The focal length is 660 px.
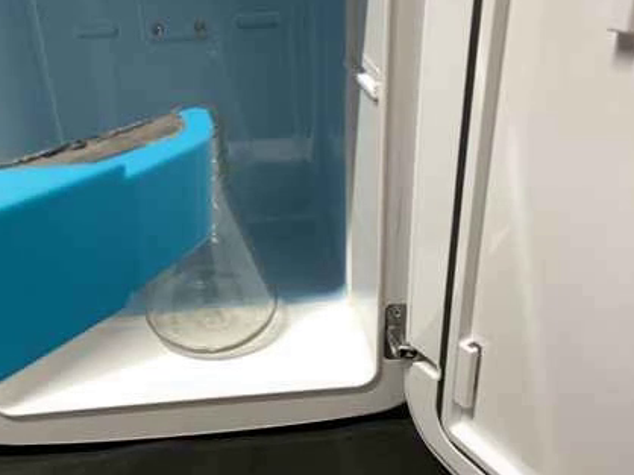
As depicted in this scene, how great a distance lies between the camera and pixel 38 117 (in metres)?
0.435

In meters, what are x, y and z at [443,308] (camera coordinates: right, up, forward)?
(0.058, -0.033, 0.309)

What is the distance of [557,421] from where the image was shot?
0.892ft

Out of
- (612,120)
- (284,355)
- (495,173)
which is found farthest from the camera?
(284,355)

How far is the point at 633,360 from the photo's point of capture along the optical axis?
9.21 inches

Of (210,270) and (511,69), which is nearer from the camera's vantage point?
(511,69)

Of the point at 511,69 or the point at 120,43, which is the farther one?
the point at 120,43

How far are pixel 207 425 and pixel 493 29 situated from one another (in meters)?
0.252

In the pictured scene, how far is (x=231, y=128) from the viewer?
1.589 feet

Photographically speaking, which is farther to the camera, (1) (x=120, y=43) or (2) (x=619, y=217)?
(1) (x=120, y=43)

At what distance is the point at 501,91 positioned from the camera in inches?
10.04

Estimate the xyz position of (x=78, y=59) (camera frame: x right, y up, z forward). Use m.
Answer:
(-0.164, 0.122, 0.443)

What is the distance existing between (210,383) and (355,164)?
14.9 centimetres

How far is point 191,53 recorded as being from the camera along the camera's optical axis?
1.493 feet

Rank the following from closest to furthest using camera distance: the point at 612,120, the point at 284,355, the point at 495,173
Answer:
the point at 612,120 → the point at 495,173 → the point at 284,355

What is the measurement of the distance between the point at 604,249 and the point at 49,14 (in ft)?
1.203

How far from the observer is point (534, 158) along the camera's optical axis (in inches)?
9.82

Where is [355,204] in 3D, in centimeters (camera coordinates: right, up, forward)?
(2.2, 1.9, 38.3)

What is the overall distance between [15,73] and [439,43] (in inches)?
10.72

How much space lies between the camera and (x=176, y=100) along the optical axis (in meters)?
0.468

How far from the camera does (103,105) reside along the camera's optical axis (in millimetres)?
460

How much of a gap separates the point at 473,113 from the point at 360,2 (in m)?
0.098

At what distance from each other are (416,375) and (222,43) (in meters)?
0.261
